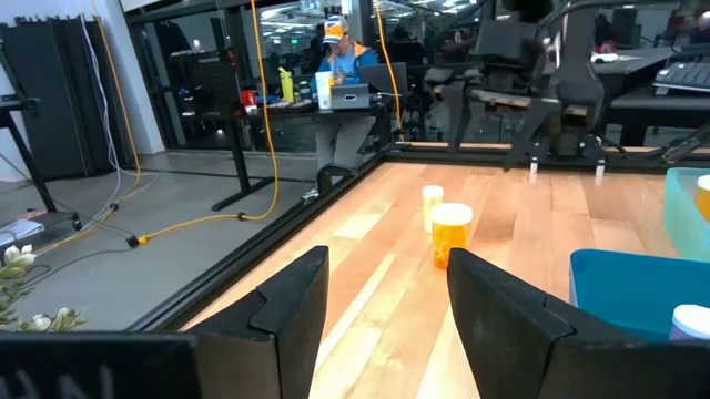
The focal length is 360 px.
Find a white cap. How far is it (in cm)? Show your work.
Pixel: (452, 214)
Edge pixels: (432, 214), (473, 214)
Size in pixels = 473 - 432 = 41 px
Actual size: about 4.3 cm
Depth = focal length * actual size / size in pixels = 360 * 4.3 / 41 = 37.8 cm
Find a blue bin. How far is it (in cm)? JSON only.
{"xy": [629, 287], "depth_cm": 29.3}
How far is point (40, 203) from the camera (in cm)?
327.1
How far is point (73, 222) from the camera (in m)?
2.875
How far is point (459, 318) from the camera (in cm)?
9.4
